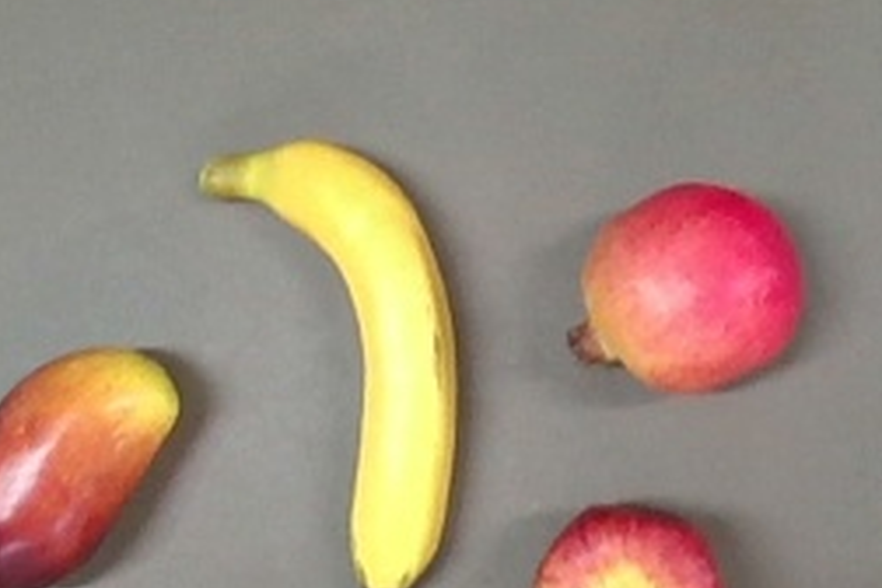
Operator: In comparison with the red-orange mango, is the yellow banana positioned left or right in the photo?
Robot: right
Operator: Horizontally, relative to the yellow banana, is the pomegranate left or right in the picture?
Robot: right
Operator: Is the pomegranate too wide to be grasped by fingers that can open only to 16cm?
Robot: No.
Operator: Which way, up or down in the image, would the red-orange mango have to slide to end up at the yellow banana?
Robot: up
Operator: Which way in the image, up or down, should the robot move the red-orange mango to put it at the pomegranate?
Robot: up
